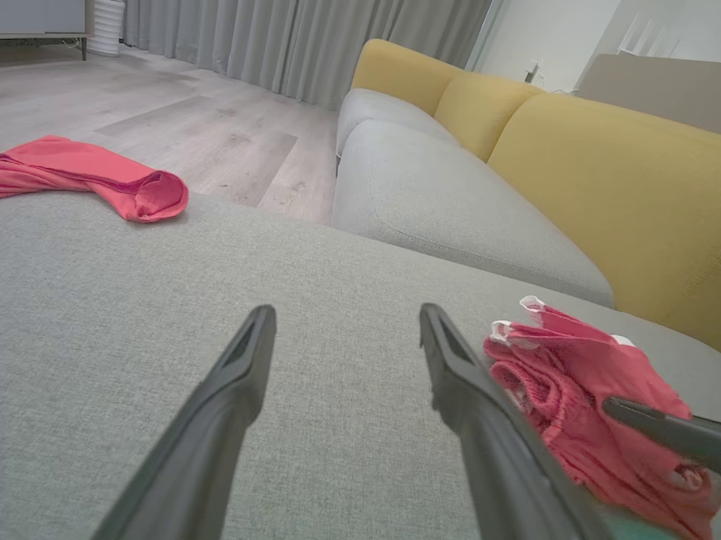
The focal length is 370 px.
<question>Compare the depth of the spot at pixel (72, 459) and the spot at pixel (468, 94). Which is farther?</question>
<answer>the spot at pixel (468, 94)</answer>
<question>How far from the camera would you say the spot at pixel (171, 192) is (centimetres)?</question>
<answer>around 37.8 cm</answer>
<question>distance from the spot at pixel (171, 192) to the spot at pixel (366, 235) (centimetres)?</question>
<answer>around 37.4 cm</answer>
